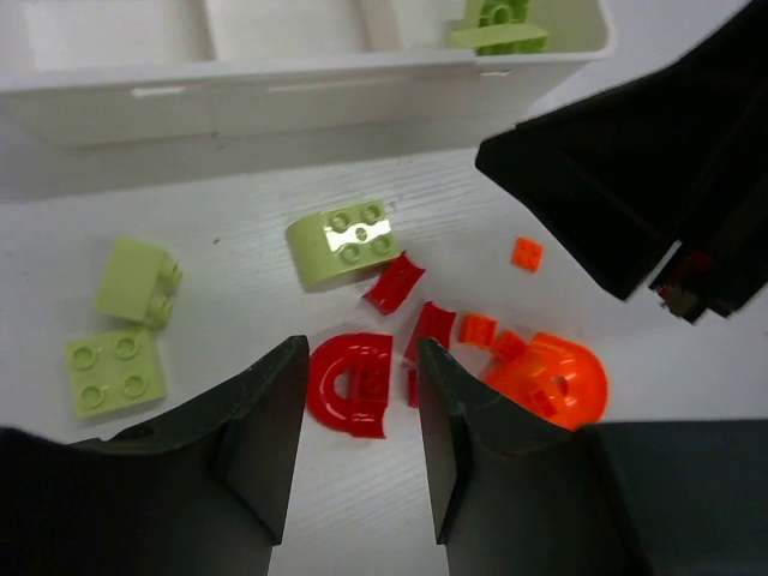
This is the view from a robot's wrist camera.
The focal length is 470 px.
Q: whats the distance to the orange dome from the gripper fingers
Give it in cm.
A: 12.9 centimeters.
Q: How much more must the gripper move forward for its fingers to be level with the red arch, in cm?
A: 2.2 centimeters.
